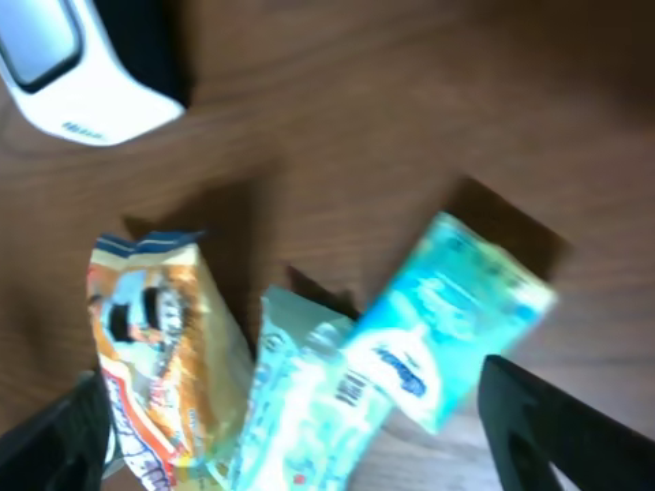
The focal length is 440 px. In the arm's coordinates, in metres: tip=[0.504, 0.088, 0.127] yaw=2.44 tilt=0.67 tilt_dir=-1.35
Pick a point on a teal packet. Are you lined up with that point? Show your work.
Teal packet: pixel (463, 302)
Spot straight below the gripper: (409, 321)
Gap right in the picture ≈ 0.019 m
Gap up in the picture ≈ 0.008 m
Picture right, in the arm's axes = (cos(yaw), sin(yaw)) = (cos(2.44), sin(2.44)) = (-0.764, 0.645)
Picture up, in the arm's axes = (-sin(yaw), cos(yaw)) = (-0.645, -0.764)
Move = gap right * picture right + gap up * picture up = 0.019 * (-0.764, 0.645) + 0.008 * (-0.645, -0.764) = (-0.020, 0.006) m
New position = tip + move = (0.504, 0.088) + (-0.020, 0.006) = (0.484, 0.094) m
Length of the move = sqrt((-0.020)^2 + 0.006^2) = 0.021 m
Lined up (within 0.02 m)? 0.021 >= 0.02, so no
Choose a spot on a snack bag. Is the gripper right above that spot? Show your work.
Snack bag: pixel (168, 338)
Spot straight below the gripper: (409, 321)
Gap right in the picture ≈ -0.104 m
Gap up in the picture ≈ -0.016 m
Picture right, in the arm's axes = (cos(yaw), sin(yaw)) = (cos(2.44), sin(2.44)) = (-0.764, 0.645)
Picture up, in the arm's axes = (-sin(yaw), cos(yaw)) = (-0.645, -0.764)
Move = gap right * picture right + gap up * picture up = -0.104 * (-0.764, 0.645) + (-0.016) * (-0.645, -0.764) = (0.090, -0.055) m
New position = tip + move = (0.504, 0.088) + (0.090, -0.055) = (0.594, 0.033) m
Length of the move = sqrt(0.090^2 + (-0.055)^2) = 0.105 m
Lined up (within 0.02 m)? 0.105 >= 0.02, so no
